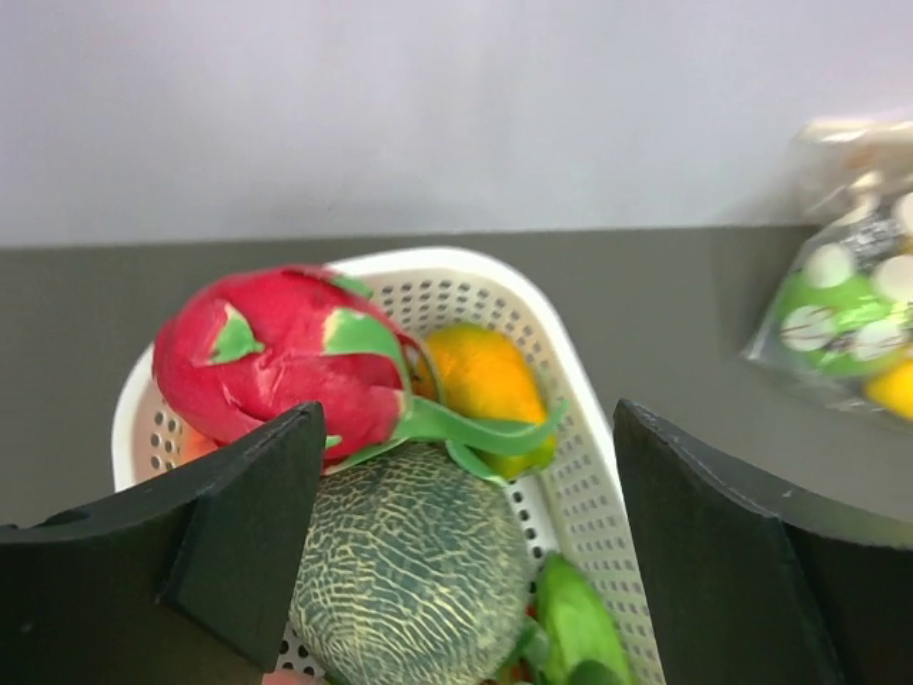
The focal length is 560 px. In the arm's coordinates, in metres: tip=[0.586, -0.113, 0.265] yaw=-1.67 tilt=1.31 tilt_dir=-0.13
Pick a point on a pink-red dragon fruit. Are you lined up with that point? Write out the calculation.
Pink-red dragon fruit: pixel (273, 358)
Going straight down, the gripper lands at: (447, 489)
Gap right in the picture ≈ -0.074 m
Gap up in the picture ≈ 0.044 m
Picture right, in the arm's axes = (cos(yaw), sin(yaw)) = (cos(-1.67), sin(-1.67)) = (-0.099, -0.995)
Picture up, in the arm's axes = (-sin(yaw), cos(yaw)) = (0.995, -0.099)
Move = gap right × picture right + gap up × picture up = -0.074 × (-0.099, -0.995) + 0.044 × (0.995, -0.099) = (0.051, 0.069) m
Target = tip + move = (0.586, -0.113) + (0.051, 0.069) = (0.637, -0.044) m
Length of the move = √(0.051² + 0.069²) = 0.086 m
Lined up (within 0.02 m)? 0.086 ≥ 0.02, so no
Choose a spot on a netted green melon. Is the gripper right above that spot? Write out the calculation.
Netted green melon: pixel (415, 572)
Going straight down, the gripper lands at: (447, 489)
Gap right in the picture ≈ -0.013 m
Gap up in the picture ≈ -0.034 m
Picture right, in the arm's axes = (cos(yaw), sin(yaw)) = (cos(-1.67), sin(-1.67)) = (-0.099, -0.995)
Picture up, in the arm's axes = (-sin(yaw), cos(yaw)) = (0.995, -0.099)
Move = gap right × picture right + gap up × picture up = -0.013 × (-0.099, -0.995) + (-0.034) × (0.995, -0.099) = (-0.033, 0.016) m
Target = tip + move = (0.586, -0.113) + (-0.033, 0.016) = (0.553, -0.097) m
Length of the move = √((-0.033)² + 0.016²) = 0.037 m
Lined up (within 0.02 m)? 0.037 ≥ 0.02, so no
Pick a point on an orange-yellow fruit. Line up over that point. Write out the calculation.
Orange-yellow fruit: pixel (485, 377)
Going straight down, the gripper lands at: (447, 489)
Gap right in the picture ≈ 0.022 m
Gap up in the picture ≈ 0.070 m
Picture right, in the arm's axes = (cos(yaw), sin(yaw)) = (cos(-1.67), sin(-1.67)) = (-0.099, -0.995)
Picture up, in the arm's axes = (-sin(yaw), cos(yaw)) = (0.995, -0.099)
Move = gap right × picture right + gap up × picture up = 0.022 × (-0.099, -0.995) + 0.070 × (0.995, -0.099) = (0.067, -0.029) m
Target = tip + move = (0.586, -0.113) + (0.067, -0.029) = (0.653, -0.142) m
Length of the move = √(0.067² + (-0.029)²) = 0.073 m
Lined up before moving (within 0.02 m)? 0.073 ≥ 0.02, so no
